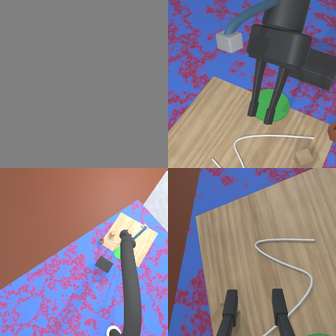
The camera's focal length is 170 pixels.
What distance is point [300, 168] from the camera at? 0.284 m
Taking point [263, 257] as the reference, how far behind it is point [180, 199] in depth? 0.910 m
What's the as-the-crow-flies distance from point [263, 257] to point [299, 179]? 0.147 m
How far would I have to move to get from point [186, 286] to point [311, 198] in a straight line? 0.271 m
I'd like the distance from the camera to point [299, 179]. 0.281 m
